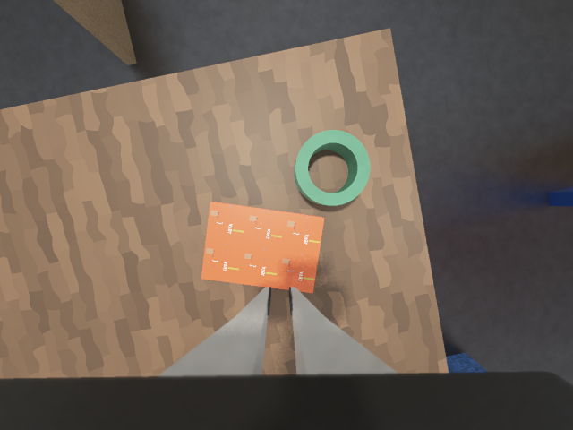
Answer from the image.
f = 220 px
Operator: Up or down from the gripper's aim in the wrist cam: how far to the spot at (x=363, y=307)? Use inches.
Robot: 5.4 inches down
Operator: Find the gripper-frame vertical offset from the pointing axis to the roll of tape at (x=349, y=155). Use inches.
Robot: 5.1 inches up
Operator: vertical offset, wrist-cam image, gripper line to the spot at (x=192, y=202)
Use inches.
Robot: 2.1 inches up
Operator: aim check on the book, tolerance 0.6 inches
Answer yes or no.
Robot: no
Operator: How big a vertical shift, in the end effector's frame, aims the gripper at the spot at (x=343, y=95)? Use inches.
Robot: 9.3 inches up
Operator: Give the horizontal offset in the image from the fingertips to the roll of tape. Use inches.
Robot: 4.4 inches right
